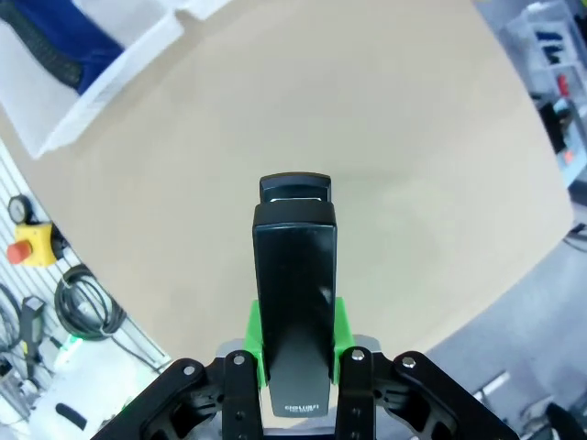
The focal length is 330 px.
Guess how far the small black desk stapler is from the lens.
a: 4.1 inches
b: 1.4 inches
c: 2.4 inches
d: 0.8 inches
a: 4.1 inches
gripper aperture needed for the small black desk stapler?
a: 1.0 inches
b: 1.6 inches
a: 1.0 inches
